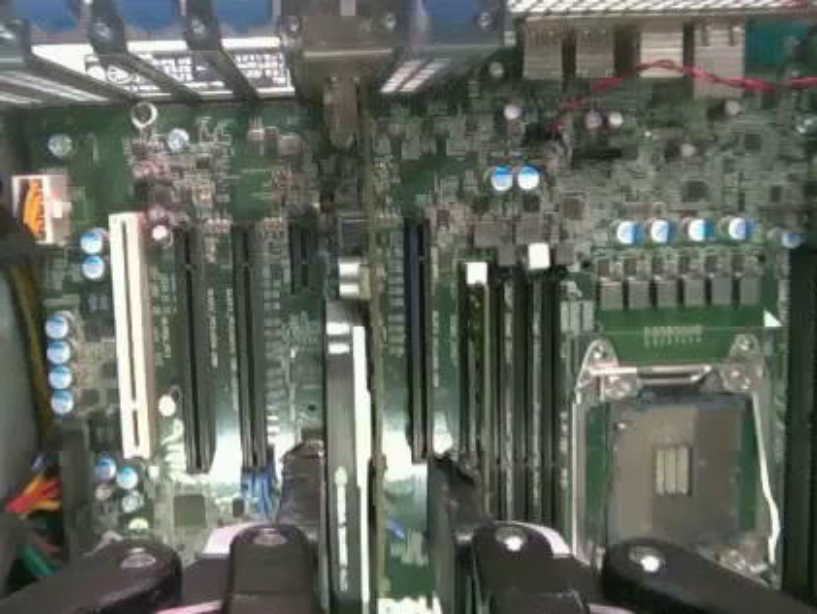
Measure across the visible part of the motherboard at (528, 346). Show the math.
Actual span ≈ 27.4 cm
Endpoints: (56, 419), (789, 307)
Span in pixels = √((789 − 56)² + (419 − 307)²) = 742 px
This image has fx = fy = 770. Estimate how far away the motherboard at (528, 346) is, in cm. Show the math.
Distance = focal length × actual span ÷ span in pixels = 770 × 27.4 ÷ 742 = 28.4 cm
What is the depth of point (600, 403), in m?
0.283
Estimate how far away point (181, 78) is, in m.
0.213
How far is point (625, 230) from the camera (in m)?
0.271
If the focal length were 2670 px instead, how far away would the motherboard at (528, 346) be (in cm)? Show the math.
Distance = focal length × actual span ÷ span in pixels = 2670 × 27.4 ÷ 742 = 98.6 cm
